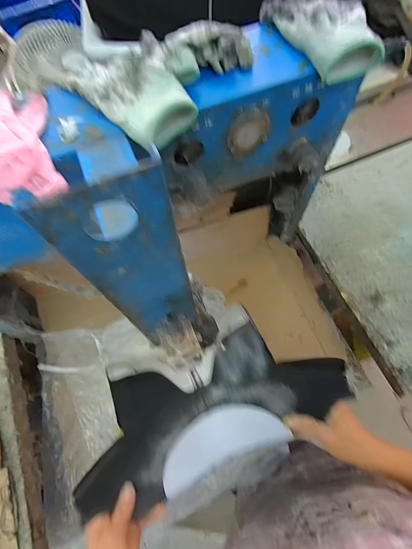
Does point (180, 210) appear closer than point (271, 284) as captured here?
Yes

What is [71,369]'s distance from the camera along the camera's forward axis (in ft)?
2.10

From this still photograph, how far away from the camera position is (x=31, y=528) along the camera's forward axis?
18.38 inches

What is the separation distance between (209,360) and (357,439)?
0.21 metres

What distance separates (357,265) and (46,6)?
1111 millimetres

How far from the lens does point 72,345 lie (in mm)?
658

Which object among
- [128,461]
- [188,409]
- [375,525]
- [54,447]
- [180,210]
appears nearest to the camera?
[375,525]

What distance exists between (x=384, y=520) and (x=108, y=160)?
0.42 metres

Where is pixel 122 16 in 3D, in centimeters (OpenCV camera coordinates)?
(-12.1, -37.3, 43.1)

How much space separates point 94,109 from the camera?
0.33 m

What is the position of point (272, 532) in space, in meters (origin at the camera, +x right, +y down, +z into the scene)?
(0.078, 0.301, 0.334)

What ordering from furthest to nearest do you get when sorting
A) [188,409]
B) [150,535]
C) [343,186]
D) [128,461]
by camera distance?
[150,535] > [343,186] > [188,409] > [128,461]

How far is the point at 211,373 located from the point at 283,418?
0.384 feet

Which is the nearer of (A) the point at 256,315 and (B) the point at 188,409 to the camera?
(B) the point at 188,409

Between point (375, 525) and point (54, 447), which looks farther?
point (54, 447)

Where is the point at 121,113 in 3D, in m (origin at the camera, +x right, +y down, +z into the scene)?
(-0.090, -0.171, 0.315)

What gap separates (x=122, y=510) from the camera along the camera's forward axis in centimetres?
34.8

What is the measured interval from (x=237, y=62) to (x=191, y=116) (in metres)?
0.09

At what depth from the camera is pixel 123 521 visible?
343 millimetres

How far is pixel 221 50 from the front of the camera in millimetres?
331

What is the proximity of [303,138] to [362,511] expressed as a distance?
45.0 cm

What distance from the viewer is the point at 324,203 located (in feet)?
2.33

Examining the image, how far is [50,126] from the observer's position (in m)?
0.32
